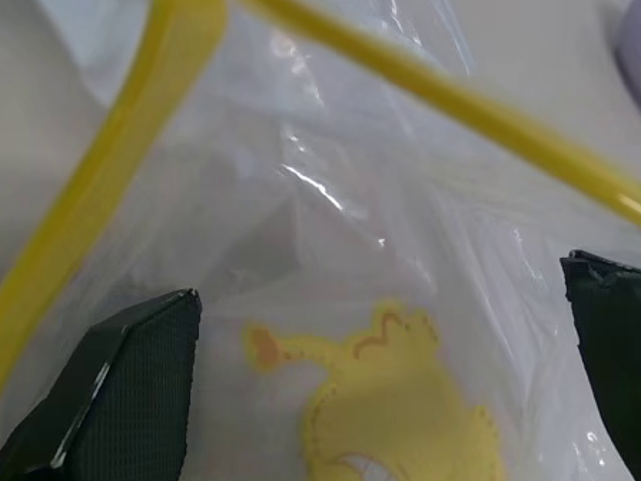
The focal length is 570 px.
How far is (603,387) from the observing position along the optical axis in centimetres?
8.5

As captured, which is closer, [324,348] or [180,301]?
[180,301]

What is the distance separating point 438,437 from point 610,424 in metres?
0.051

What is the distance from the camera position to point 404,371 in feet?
0.416

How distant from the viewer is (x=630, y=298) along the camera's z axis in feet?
0.249

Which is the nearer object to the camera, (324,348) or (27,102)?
(27,102)

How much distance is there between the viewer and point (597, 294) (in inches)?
3.37

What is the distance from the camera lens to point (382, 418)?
0.119 metres

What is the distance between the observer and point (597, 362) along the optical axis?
0.086 meters

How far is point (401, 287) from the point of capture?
0.440 ft

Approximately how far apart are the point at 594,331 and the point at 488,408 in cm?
6.3

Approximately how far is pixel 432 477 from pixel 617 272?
0.064 meters

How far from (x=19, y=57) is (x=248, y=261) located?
54mm

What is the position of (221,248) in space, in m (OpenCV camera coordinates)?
(-0.020, 0.002, 0.112)

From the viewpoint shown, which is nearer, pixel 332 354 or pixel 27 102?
pixel 27 102

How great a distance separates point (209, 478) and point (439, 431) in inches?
2.29

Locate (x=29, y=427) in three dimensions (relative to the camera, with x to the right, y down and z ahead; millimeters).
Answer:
(-33, 22, 65)

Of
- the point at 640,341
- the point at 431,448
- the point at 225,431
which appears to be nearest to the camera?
the point at 640,341

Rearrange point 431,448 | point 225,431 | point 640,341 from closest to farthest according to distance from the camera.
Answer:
1. point 640,341
2. point 225,431
3. point 431,448

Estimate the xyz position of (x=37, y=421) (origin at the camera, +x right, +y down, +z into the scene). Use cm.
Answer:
(-3.3, 2.1, 6.5)

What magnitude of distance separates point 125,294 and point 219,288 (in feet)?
0.060

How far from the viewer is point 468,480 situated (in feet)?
0.419

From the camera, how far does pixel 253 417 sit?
4.03 inches
